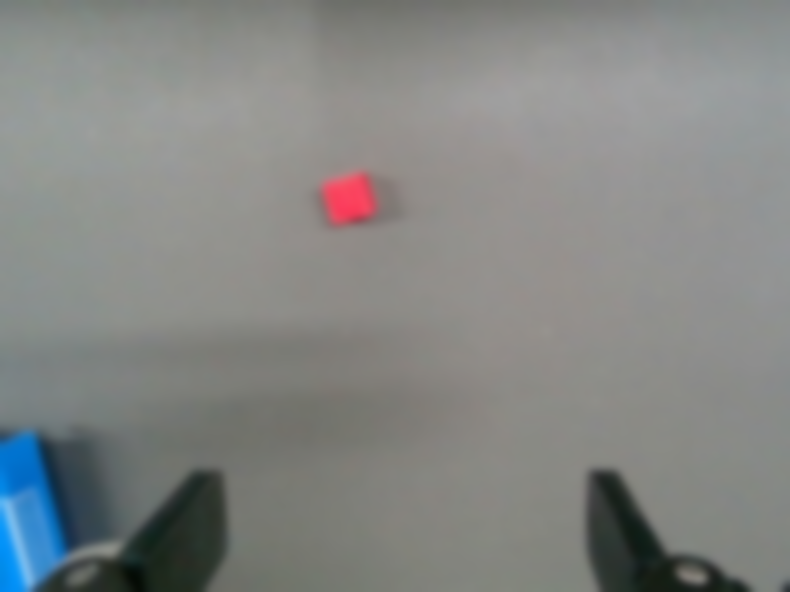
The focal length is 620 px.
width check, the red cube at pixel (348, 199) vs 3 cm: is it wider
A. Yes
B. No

A. Yes

